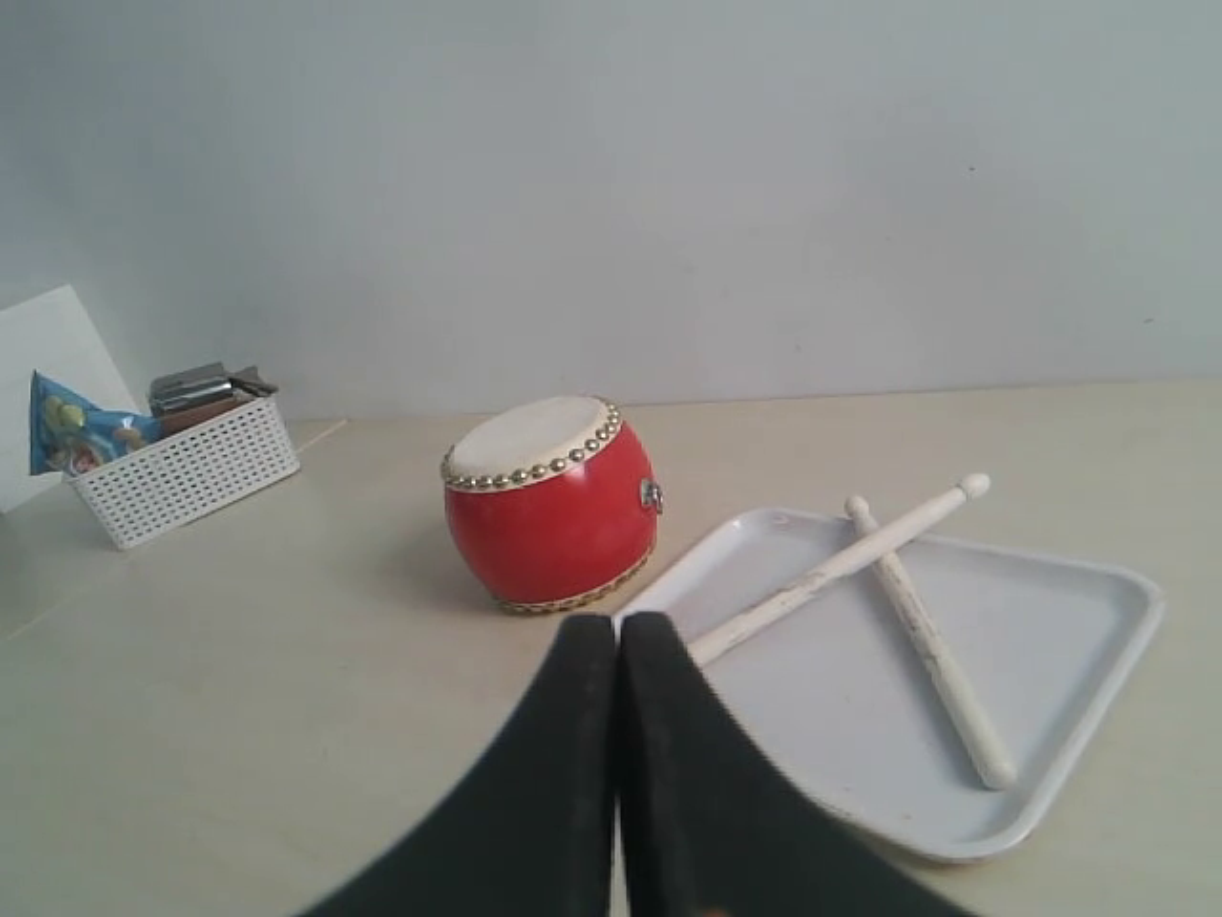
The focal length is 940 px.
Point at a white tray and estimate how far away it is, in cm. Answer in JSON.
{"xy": [829, 688], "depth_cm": 46.8}
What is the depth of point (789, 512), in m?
0.625
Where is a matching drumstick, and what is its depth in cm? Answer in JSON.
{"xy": [951, 686], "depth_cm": 42.9}
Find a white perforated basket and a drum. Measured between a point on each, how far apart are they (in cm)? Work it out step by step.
White perforated basket: at (180, 478), depth ≈ 100.7 cm
Drum: at (554, 495), depth ≈ 57.8 cm
Offset across the image ≈ 42.2 cm
Depth offset = 100.7 - 57.8 = 42.9 cm
Total distance = √(offset across the image² + depth offset²) = √(42.2² + 42.9²) = 60.2 cm
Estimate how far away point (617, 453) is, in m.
0.604
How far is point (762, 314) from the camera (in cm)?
78.6
